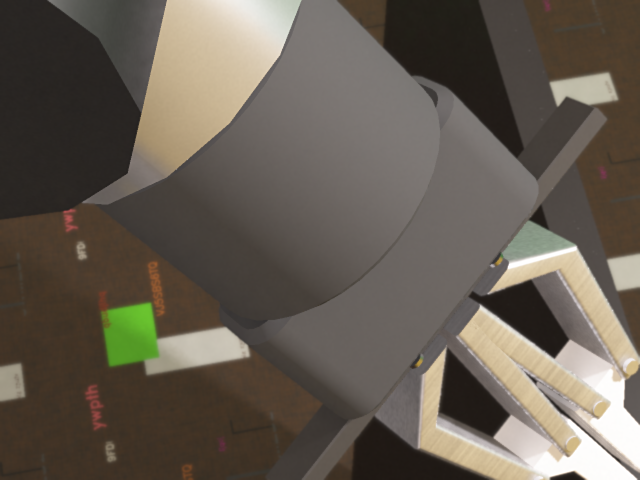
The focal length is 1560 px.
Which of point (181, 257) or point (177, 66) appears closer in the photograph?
point (177, 66)

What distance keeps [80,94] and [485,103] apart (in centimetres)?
46.9

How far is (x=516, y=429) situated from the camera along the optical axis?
458 millimetres

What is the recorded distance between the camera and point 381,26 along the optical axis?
2046 mm

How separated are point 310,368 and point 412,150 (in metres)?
0.064

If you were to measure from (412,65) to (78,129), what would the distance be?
0.628m

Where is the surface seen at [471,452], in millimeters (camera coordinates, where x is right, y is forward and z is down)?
(42, 430, 58)

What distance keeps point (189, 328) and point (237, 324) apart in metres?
1.454

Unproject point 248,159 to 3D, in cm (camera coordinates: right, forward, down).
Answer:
(-1.5, 33.9, -1.7)

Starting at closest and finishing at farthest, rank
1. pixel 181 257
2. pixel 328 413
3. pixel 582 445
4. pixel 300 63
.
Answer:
pixel 300 63
pixel 181 257
pixel 328 413
pixel 582 445

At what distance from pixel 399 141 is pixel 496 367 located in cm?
8.9

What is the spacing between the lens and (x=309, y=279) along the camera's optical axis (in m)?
0.362

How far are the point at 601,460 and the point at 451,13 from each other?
0.370 metres

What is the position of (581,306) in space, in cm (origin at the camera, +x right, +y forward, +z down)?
(7.2, 43.3, 1.8)

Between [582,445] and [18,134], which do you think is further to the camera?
[582,445]

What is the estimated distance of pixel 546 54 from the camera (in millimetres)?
2027

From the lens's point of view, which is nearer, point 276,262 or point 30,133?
point 30,133

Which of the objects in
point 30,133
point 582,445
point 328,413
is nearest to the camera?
point 30,133

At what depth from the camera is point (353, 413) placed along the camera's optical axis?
15.94 inches

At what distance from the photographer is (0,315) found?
1.843m

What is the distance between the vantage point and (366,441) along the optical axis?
1510mm

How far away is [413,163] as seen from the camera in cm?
36.4

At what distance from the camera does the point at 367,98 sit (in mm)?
355
